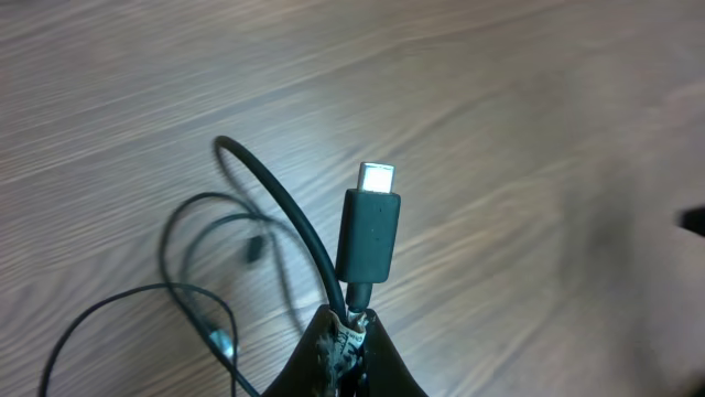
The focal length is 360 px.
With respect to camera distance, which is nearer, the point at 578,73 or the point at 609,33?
the point at 578,73

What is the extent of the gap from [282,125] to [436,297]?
25.8cm

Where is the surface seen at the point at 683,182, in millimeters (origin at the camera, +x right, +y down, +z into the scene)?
(516, -26, 554)

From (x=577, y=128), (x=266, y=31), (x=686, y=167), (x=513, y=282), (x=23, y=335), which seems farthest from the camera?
(x=686, y=167)

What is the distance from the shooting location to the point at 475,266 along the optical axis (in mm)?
426

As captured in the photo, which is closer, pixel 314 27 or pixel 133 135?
pixel 133 135

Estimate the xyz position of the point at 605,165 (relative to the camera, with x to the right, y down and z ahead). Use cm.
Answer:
(36.5, -4.8, 51.4)

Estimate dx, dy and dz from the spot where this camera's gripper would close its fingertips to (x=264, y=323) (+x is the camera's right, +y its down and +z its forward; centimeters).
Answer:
(-8.6, 8.8, 25.5)

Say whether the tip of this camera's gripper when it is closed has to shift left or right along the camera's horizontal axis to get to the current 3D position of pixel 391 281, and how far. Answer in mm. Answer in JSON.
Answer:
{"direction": "right", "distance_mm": 43}

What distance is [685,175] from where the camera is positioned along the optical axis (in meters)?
0.558

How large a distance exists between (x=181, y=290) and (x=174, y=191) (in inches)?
3.77

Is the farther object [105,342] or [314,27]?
[314,27]

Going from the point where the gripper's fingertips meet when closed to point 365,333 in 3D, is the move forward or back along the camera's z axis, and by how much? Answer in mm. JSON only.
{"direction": "back", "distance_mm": 18}

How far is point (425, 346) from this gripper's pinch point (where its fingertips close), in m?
0.333

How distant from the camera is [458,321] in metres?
0.408

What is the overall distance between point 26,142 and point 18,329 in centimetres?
16.3

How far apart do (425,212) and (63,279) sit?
36.1cm

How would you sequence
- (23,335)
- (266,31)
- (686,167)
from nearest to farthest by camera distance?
(23,335) → (266,31) → (686,167)

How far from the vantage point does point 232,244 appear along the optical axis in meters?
0.355

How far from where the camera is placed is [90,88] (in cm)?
34.5

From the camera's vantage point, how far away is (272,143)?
38.5cm

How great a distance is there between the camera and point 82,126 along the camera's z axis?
0.337m

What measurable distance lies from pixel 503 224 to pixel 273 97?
12.44 inches

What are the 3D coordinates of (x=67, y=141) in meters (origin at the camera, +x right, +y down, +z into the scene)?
(-0.268, -0.054, 0.331)

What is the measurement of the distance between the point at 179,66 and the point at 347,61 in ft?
0.611

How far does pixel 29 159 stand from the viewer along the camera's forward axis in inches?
12.63

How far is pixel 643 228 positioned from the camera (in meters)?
0.513
